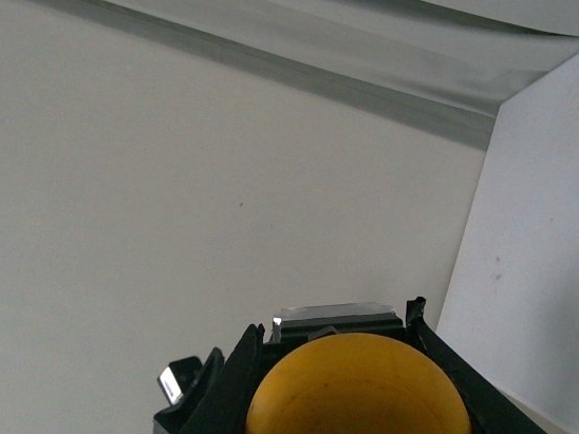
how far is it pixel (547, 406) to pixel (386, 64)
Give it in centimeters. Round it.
Around 58 cm.
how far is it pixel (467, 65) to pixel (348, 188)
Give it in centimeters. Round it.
Around 29 cm.
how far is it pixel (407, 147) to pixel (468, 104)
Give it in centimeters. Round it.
Around 15 cm.
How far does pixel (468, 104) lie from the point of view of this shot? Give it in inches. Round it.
Roughly 33 in from the viewpoint.
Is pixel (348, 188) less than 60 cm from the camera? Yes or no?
no
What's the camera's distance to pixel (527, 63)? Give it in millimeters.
Around 654 mm.
